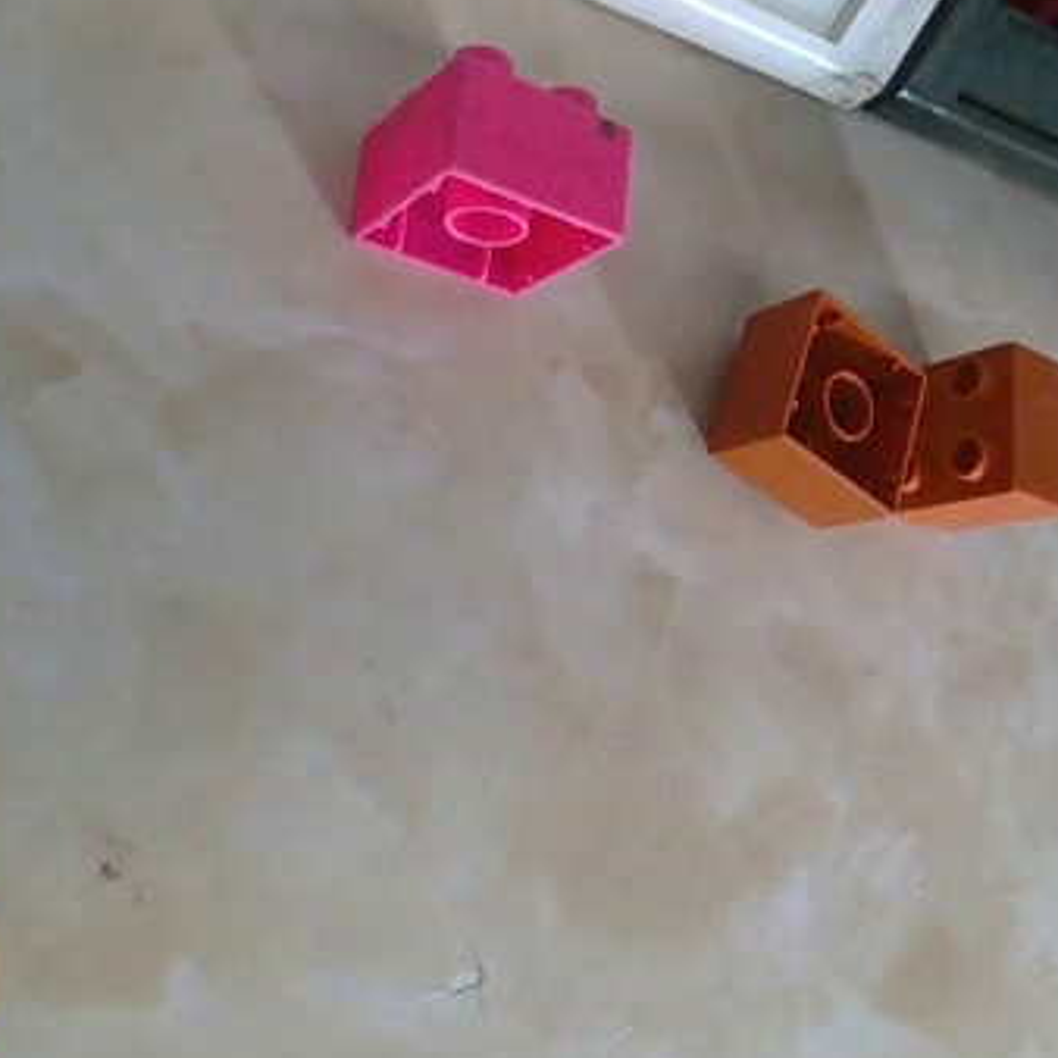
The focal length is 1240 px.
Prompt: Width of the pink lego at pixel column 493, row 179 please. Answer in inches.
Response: ~1.6in

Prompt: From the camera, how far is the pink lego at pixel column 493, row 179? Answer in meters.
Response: ~0.173m

